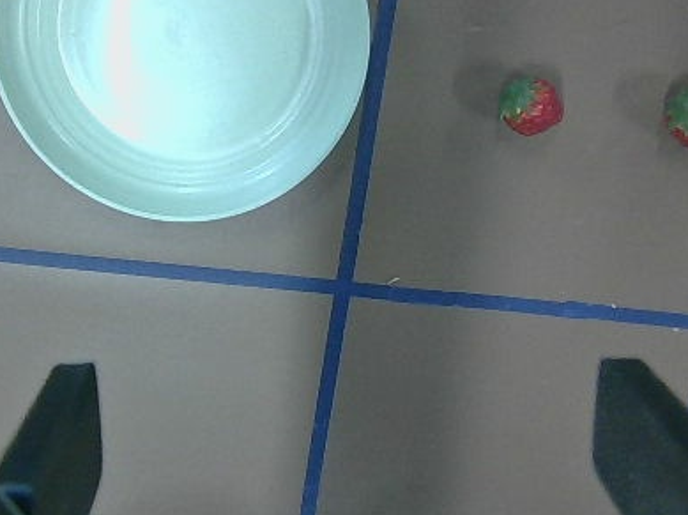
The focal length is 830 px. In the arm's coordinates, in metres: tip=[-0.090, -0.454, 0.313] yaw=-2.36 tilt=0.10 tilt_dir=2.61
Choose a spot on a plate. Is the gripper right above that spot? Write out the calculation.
Plate: pixel (179, 23)
Where the gripper would land: (304, 80)
Error right in the picture ≈ -0.066 m
Error up in the picture ≈ 0.032 m
Picture right, in the arm's axes = (cos(yaw), sin(yaw)) = (cos(-2.36), sin(-2.36)) = (-0.710, -0.704)
Picture up, in the arm's axes = (-sin(yaw), cos(yaw)) = (0.704, -0.710)
Move = error right * picture right + error up * picture up = -0.066 * (-0.710, -0.704) + 0.032 * (0.704, -0.710) = (0.069, 0.024) m
New position = tip + move = (-0.090, -0.454) + (0.069, 0.024) = (-0.021, -0.430) m
Length of the move = sqrt(0.069^2 + 0.024^2) = 0.073 m
Lined up (within 0.02 m)? 0.073 >= 0.02, so no
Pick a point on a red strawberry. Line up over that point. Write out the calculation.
Red strawberry: pixel (529, 103)
Where the gripper would land: (304, 80)
Error right in the picture ≈ 0.118 m
Error up in the picture ≈ -0.012 m
Picture right, in the arm's axes = (cos(yaw), sin(yaw)) = (cos(-2.36), sin(-2.36)) = (-0.710, -0.704)
Picture up, in the arm's axes = (-sin(yaw), cos(yaw)) = (0.704, -0.710)
Move = error right * picture right + error up * picture up = 0.118 * (-0.710, -0.704) + (-0.012) * (0.704, -0.710) = (-0.092, -0.075) m
New position = tip + move = (-0.090, -0.454) + (-0.092, -0.075) = (-0.182, -0.529) m
Length of the move = sqrt((-0.092)^2 + (-0.075)^2) = 0.119 m
Already lined up (within 0.02 m)? 0.119 >= 0.02, so no
